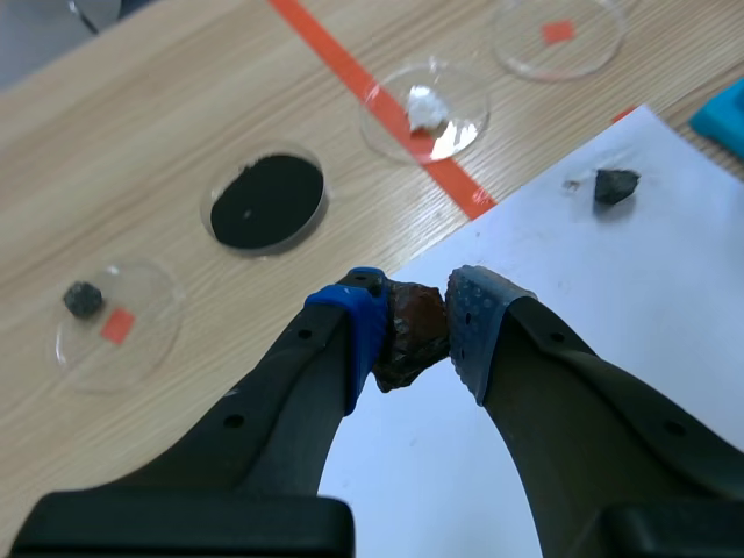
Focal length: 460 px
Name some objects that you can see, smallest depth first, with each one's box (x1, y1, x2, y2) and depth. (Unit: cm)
- blue plastic object: [446, 266, 536, 406]; 12.1 cm
- blue plastic object: [305, 267, 389, 416]; 12.5 cm
- white paper sheet: [321, 107, 744, 558]; 25.0 cm
- dark gray rock: [594, 170, 641, 206]; 25.8 cm
- dark gray rock: [63, 281, 103, 319]; 29.1 cm
- clear petri dish: [53, 260, 183, 393]; 29.7 cm
- white rock: [407, 86, 450, 133]; 30.7 cm
- petri dish with black powder: [201, 144, 328, 257]; 31.4 cm
- clear petri dish: [360, 59, 489, 164]; 32.7 cm
- clear petri dish: [493, 0, 627, 81]; 33.2 cm

